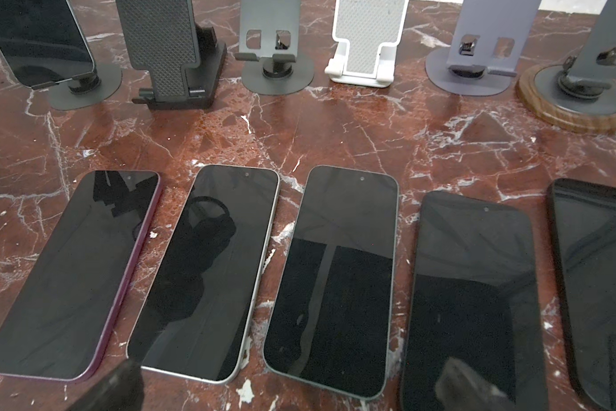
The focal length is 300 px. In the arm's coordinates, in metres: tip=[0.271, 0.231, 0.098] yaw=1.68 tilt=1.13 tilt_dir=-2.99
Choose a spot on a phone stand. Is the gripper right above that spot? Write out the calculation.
Phone stand: pixel (469, 68)
Where the gripper would land: (300, 406)
Gap right in the picture: about 0.168 m
Gap up in the picture: about 0.242 m
Picture right, in the arm's axes = (cos(yaw), sin(yaw)) = (cos(1.68), sin(1.68)) = (-0.109, 0.994)
Picture up, in the arm's axes = (-sin(yaw), cos(yaw)) = (-0.994, -0.109)
Move = gap right * picture right + gap up * picture up = 0.168 * (-0.109, 0.994) + 0.242 * (-0.994, -0.109) = (-0.259, 0.141) m
Goal = tip + move = (0.271, 0.231) + (-0.259, 0.141) = (0.012, 0.372) m
Distance to move = sqrt((-0.259)^2 + 0.141^2) = 0.295 m
Lined up (within 0.02 m)? 0.295 >= 0.02, so no
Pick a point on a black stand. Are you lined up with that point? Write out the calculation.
Black stand: pixel (172, 48)
Where the gripper would land: (300, 406)
Gap right in the picture: about -0.106 m
Gap up in the picture: about 0.261 m
Picture right, in the arm's axes = (cos(yaw), sin(yaw)) = (cos(1.68), sin(1.68)) = (-0.109, 0.994)
Picture up, in the arm's axes = (-sin(yaw), cos(yaw)) = (-0.994, -0.109)
Move = gap right * picture right + gap up * picture up = -0.106 * (-0.109, 0.994) + 0.261 * (-0.994, -0.109) = (-0.248, -0.134) m
Goal = tip + move = (0.271, 0.231) + (-0.248, -0.134) = (0.023, 0.097) m
Distance to move = sqrt((-0.248)^2 + (-0.134)^2) = 0.282 m
Lined up (within 0.02 m)? 0.282 >= 0.02, so no
